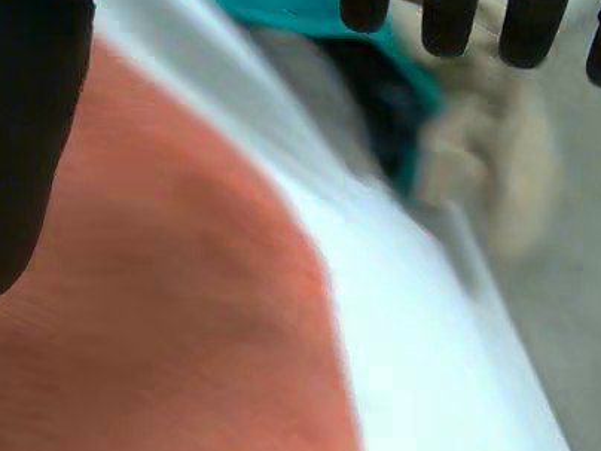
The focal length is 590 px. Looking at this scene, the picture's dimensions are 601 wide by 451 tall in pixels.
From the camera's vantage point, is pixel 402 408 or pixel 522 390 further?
pixel 522 390

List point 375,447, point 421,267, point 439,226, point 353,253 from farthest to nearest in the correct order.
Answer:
point 439,226 > point 421,267 > point 353,253 > point 375,447

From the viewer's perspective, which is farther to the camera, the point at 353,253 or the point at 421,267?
the point at 421,267

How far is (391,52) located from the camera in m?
0.458

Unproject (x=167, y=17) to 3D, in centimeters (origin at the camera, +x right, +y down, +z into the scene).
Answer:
(-8.1, -12.8, 37.6)

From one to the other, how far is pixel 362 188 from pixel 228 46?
0.508 ft

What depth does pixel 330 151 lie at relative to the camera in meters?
0.483

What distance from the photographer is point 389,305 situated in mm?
404

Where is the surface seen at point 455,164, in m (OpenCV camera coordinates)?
(0.134, -0.052, 0.503)

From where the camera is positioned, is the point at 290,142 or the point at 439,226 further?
the point at 439,226

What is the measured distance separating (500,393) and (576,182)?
0.373 m

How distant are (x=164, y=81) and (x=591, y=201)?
60.5 centimetres

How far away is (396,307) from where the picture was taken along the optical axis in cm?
41.3

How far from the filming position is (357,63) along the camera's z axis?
47.7cm

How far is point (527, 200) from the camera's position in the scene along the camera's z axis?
53.4cm

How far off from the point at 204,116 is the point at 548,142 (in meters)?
0.372

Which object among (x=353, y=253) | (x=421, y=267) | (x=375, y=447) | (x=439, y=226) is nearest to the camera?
(x=375, y=447)

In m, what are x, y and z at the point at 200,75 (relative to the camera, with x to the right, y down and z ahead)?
(-0.060, -0.091, 0.367)

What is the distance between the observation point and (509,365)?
0.590m

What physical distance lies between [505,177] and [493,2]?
0.147 meters

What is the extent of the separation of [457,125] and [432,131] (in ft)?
0.071

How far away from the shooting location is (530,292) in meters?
0.733

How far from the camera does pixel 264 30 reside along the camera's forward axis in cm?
46.3
